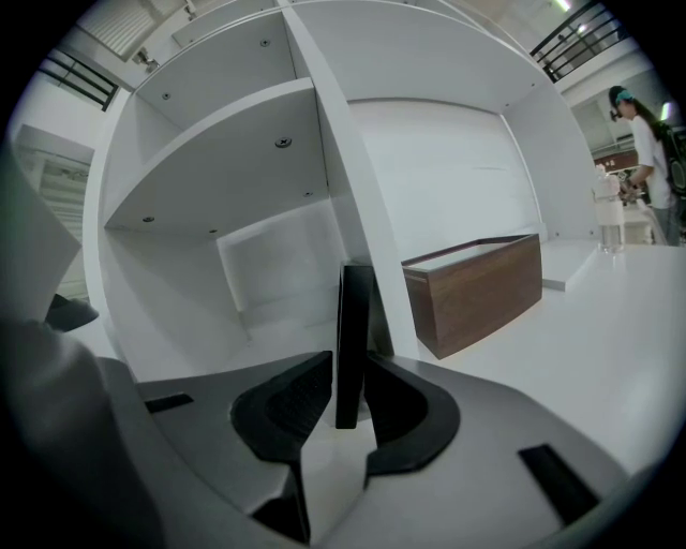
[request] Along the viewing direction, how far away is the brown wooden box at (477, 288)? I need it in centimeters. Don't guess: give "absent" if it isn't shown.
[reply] around 13.9 centimeters
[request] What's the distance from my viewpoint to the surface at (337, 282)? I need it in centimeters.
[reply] around 32.8 centimeters
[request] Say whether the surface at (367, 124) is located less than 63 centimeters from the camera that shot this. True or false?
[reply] true
